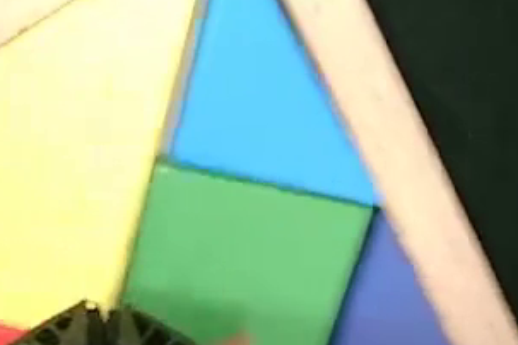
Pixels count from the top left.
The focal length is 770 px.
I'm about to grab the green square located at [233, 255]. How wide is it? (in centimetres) Maybe 3.5 centimetres.
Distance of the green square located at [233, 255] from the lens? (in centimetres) It's 12.6 centimetres away.
